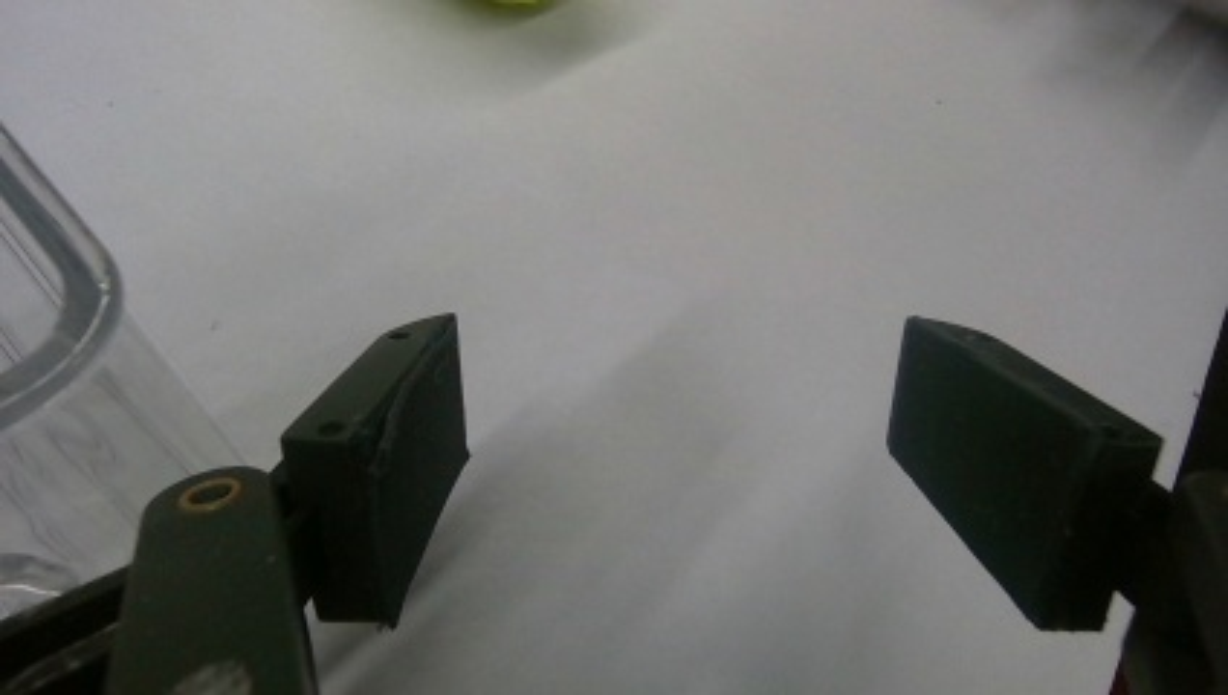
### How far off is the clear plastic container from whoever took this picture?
It's about 4.5 inches away.

